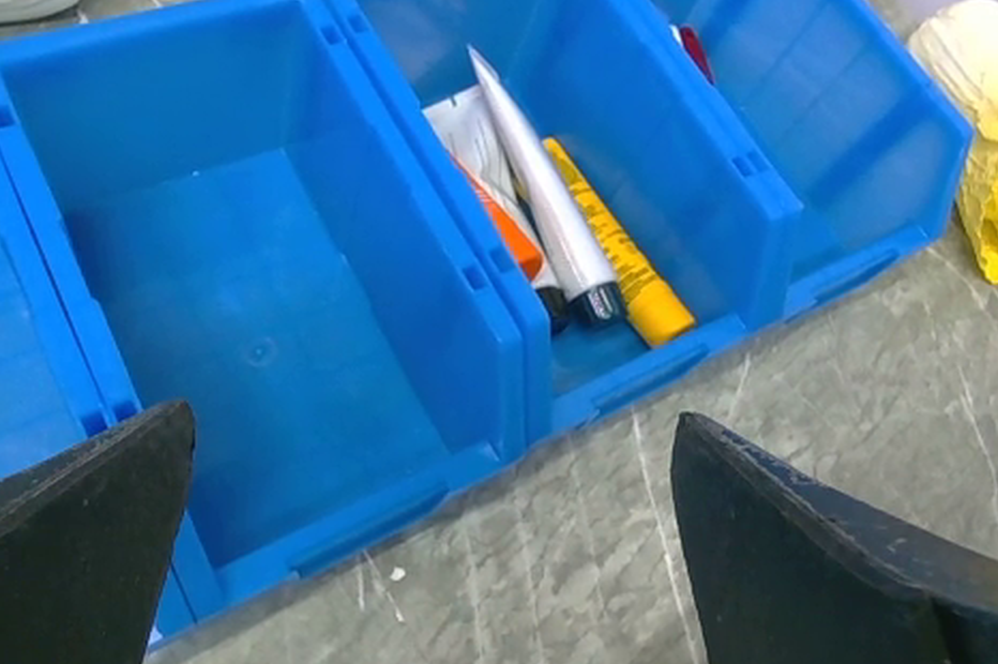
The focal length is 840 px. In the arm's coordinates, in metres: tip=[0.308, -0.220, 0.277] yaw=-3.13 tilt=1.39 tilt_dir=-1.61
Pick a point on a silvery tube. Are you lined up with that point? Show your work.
Silvery tube: at (557, 225)
Where the gripper would land if it went straight down: (307, 642)
Offset right in the picture ~ 0.108 m
Offset up in the picture ~ 0.210 m
Picture right, in the arm's axes = (cos(yaw), sin(yaw)) = (cos(-3.13), sin(-3.13)) = (-1.000, -0.012)
Picture up, in the arm's axes = (-sin(yaw), cos(yaw)) = (0.012, -1.000)
Move = offset right * picture right + offset up * picture up = 0.108 * (-1.000, -0.012) + 0.210 * (0.012, -1.000) = (-0.105, -0.211) m
Goal = tip + move = (0.308, -0.220) + (-0.105, -0.211) = (0.203, -0.431) m
Length of the move = sqrt((-0.105)**2 + (-0.211)**2) = 0.236 m
Lined up (within 0.02 m)? 0.236 >= 0.02, so no
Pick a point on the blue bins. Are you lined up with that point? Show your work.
Blue bins: at (275, 343)
Where the gripper would land if it went straight down: (307, 642)
Offset right in the picture ~ -0.030 m
Offset up in the picture ~ 0.141 m
Picture right, in the arm's axes = (cos(yaw), sin(yaw)) = (cos(-3.13), sin(-3.13)) = (-1.000, -0.012)
Picture up, in the arm's axes = (-sin(yaw), cos(yaw)) = (0.012, -1.000)
Move = offset right * picture right + offset up * picture up = -0.030 * (-1.000, -0.012) + 0.141 * (0.012, -1.000) = (0.032, -0.141) m
Goal = tip + move = (0.308, -0.220) + (0.032, -0.141) = (0.340, -0.361) m
Length of the move = sqrt(0.032**2 + (-0.141)**2) = 0.145 m
Lined up (within 0.02 m)? 0.145 >= 0.02, so no
